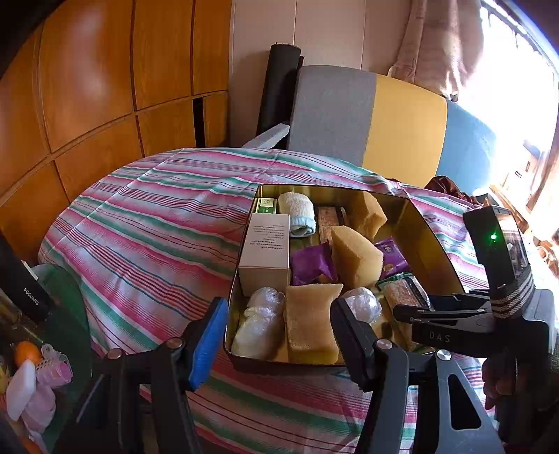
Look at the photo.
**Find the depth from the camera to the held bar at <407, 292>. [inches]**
around 8.1 inches

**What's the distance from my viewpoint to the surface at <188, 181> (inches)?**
around 17.8 inches

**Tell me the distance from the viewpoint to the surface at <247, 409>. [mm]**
around 152 millimetres

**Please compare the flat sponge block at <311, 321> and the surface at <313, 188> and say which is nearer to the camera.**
the flat sponge block at <311, 321>

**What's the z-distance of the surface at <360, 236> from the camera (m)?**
around 0.242 metres

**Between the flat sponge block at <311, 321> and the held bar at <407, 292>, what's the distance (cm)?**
around 12.6 centimetres

